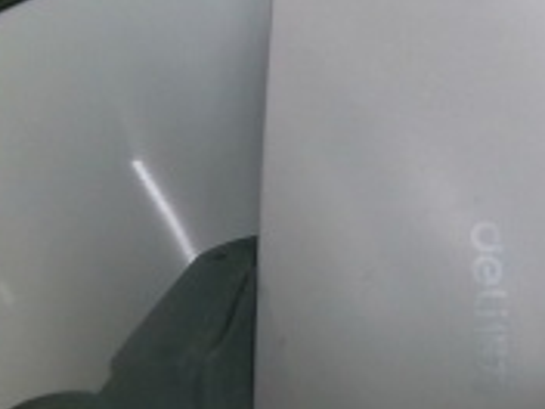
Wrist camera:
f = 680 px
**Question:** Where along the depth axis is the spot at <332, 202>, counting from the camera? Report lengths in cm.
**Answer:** 8.9 cm

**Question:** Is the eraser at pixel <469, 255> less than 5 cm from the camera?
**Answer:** no

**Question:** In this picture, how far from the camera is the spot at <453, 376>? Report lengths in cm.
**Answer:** 8.1 cm

